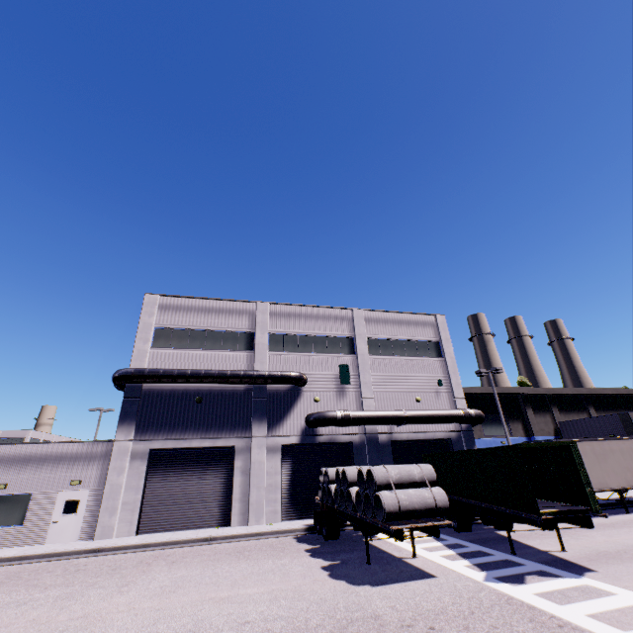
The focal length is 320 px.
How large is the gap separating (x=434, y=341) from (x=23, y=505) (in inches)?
1153

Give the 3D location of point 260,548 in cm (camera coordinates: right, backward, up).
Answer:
(-255, -1442, -1057)

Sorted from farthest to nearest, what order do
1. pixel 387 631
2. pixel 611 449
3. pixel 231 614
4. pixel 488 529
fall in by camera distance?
pixel 611 449 > pixel 488 529 > pixel 231 614 > pixel 387 631

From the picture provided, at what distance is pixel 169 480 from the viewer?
19.0m

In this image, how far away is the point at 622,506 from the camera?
19812 millimetres

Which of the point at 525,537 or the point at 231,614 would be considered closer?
the point at 231,614

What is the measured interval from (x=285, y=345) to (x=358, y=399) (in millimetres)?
6842

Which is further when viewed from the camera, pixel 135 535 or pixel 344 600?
pixel 135 535

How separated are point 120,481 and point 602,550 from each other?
22607mm

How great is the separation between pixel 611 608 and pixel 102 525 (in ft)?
69.7

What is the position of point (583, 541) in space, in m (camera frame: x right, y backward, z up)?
(10.82, -12.84, -9.13)

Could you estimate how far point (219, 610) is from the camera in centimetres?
823

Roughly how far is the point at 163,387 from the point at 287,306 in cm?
1061

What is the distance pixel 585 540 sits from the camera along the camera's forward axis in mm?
12977

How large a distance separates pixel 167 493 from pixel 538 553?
18.5 m

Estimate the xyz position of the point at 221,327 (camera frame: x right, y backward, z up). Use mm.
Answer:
(-7101, -23547, -846)

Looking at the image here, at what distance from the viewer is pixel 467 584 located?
9125 millimetres

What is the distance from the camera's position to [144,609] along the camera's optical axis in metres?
8.52

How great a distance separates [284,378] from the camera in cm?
2192

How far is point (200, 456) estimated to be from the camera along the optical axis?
19953 mm

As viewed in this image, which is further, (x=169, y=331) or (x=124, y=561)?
(x=169, y=331)

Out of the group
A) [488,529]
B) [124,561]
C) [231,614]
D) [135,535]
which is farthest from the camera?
[135,535]

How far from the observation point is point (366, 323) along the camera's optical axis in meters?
26.8
